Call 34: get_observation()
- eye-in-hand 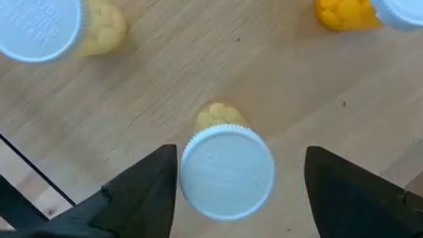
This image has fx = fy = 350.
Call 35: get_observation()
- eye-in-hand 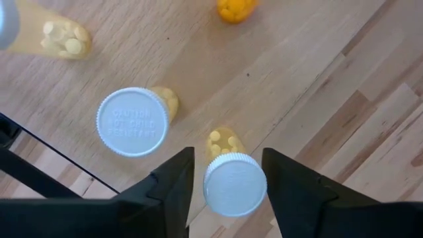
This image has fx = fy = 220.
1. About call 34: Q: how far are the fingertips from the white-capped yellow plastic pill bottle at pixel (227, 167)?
The white-capped yellow plastic pill bottle at pixel (227, 167) lies roughly 0.018 m from the fingertips.
